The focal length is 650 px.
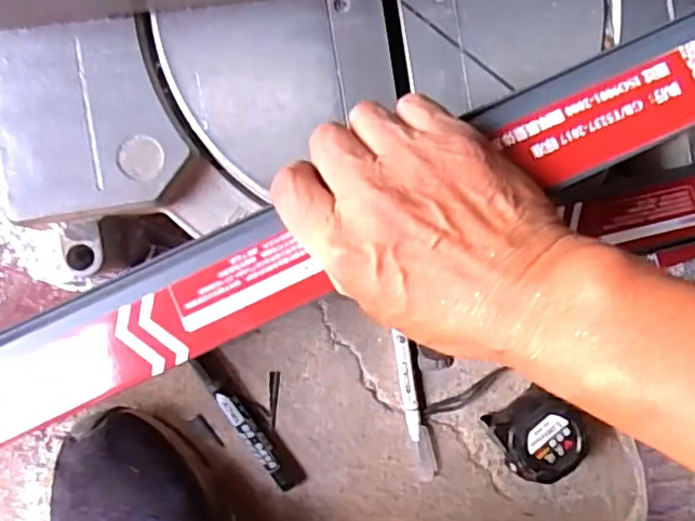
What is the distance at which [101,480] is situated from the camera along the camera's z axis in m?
0.445

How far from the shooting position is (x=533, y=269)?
0.861ft

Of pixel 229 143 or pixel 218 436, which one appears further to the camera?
pixel 218 436

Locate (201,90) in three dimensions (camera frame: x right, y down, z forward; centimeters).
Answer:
(-8.6, -10.1, 37.6)

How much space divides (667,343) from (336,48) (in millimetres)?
254

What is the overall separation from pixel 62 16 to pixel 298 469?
0.356 metres

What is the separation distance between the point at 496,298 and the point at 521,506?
346mm

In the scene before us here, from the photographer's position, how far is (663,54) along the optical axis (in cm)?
30.2

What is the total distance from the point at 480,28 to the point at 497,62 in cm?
2.4

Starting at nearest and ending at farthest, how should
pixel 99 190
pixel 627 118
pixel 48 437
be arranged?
1. pixel 627 118
2. pixel 99 190
3. pixel 48 437

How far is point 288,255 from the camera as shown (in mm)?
309

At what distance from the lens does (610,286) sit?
0.808 feet

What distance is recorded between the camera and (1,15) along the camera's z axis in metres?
0.345

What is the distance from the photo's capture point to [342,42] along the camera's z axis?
0.388m

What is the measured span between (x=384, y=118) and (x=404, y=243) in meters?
0.062

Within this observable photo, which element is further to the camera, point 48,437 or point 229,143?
point 48,437

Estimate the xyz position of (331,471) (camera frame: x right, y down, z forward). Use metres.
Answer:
(-0.012, 0.164, 0.516)

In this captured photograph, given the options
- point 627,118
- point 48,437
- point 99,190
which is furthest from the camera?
point 48,437

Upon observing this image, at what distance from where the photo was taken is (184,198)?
1.300 feet

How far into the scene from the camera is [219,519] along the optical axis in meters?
0.461

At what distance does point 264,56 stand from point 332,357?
238mm

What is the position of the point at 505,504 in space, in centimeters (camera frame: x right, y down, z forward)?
(13.0, 19.9, 54.2)

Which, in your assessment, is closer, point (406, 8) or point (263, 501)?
point (406, 8)
